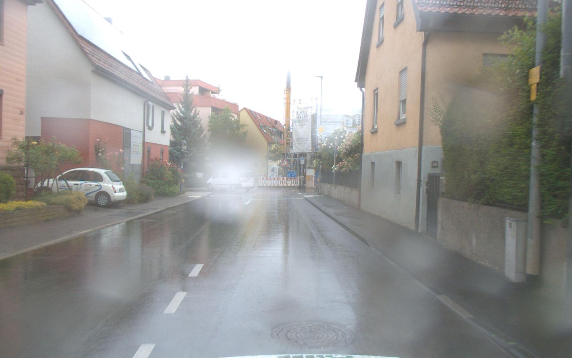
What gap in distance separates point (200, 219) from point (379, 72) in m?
40.3

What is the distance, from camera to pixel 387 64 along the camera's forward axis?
15981mm

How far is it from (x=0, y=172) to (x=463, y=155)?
12.5m

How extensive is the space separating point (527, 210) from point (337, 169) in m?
21.6

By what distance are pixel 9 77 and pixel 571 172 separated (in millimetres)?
16114

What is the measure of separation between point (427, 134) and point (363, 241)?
9.66ft

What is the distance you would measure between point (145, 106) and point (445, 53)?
23413 mm

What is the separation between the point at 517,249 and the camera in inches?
266

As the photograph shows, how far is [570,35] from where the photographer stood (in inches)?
221

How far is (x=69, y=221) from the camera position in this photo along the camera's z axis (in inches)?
569

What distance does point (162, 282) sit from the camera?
6.81m

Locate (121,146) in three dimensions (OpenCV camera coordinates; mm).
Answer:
(-9443, -1560, 26906)

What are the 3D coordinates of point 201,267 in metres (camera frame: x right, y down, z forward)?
(-1.49, 1.46, 8.08)

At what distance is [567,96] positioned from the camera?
5.78 m

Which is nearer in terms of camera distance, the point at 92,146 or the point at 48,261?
the point at 48,261

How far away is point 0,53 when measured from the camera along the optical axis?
1496 cm

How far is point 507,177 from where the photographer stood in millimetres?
7252

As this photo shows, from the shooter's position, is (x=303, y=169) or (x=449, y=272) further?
(x=303, y=169)

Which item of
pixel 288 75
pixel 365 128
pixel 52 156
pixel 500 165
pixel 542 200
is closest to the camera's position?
pixel 542 200

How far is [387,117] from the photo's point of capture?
51.7 ft

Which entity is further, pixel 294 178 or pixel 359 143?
pixel 294 178

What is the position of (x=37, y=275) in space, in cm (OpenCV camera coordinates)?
(-773, 288, 1469)

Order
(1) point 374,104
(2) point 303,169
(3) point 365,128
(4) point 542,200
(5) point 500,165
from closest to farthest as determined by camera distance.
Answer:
1. (4) point 542,200
2. (5) point 500,165
3. (1) point 374,104
4. (3) point 365,128
5. (2) point 303,169
